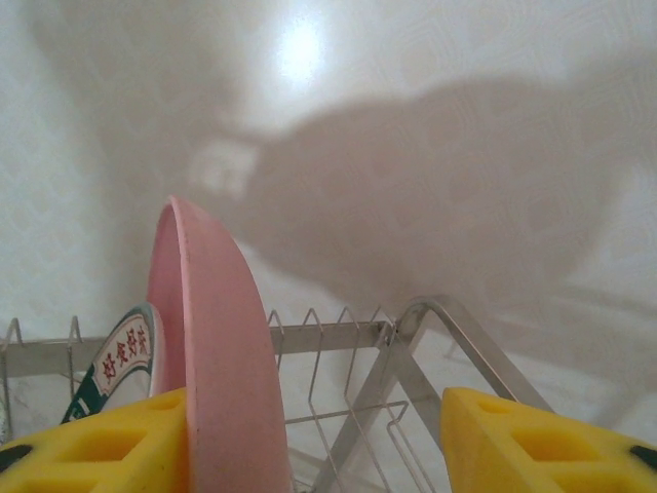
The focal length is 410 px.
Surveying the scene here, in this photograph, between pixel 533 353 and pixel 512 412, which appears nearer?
pixel 512 412

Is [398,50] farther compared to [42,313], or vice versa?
[42,313]

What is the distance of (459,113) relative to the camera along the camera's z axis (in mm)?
284

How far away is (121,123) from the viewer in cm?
36.6

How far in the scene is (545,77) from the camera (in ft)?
0.855

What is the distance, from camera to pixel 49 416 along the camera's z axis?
548 millimetres

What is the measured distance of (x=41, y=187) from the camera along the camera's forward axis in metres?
0.435

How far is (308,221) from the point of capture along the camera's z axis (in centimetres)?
35.8

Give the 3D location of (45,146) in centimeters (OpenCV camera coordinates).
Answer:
(-28.7, -10.5, 40.6)

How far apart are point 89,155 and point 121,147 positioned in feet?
0.143

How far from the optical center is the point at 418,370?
0.308 meters

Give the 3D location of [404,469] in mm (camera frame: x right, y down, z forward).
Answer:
(94, 271, 494)

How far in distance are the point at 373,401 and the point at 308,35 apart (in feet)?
1.051

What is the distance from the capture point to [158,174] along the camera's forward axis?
380 mm

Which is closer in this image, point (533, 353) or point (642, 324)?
point (642, 324)

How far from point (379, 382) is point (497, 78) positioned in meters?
0.263

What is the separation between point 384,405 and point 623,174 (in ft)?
0.923

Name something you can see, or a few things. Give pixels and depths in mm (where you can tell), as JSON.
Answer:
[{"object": "green-rimmed plate", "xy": [121, 354], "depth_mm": 190}, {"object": "pink plate", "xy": [216, 349]}]
